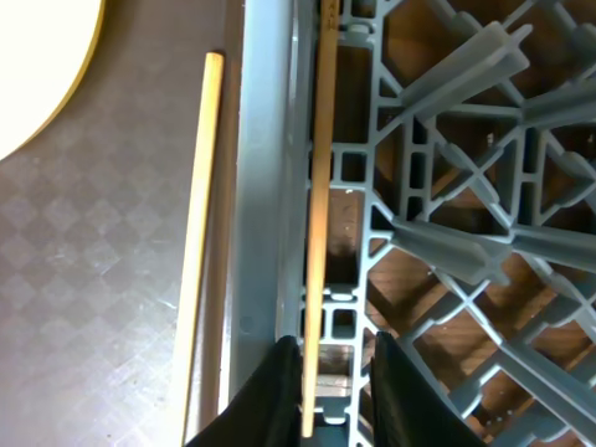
How far does the yellow plate at <9, 70> sit from the gripper fingertips in cm? Tell me briefly.
Measured from the fingertips, the yellow plate at <9, 70> is 17.6 centimetres away.
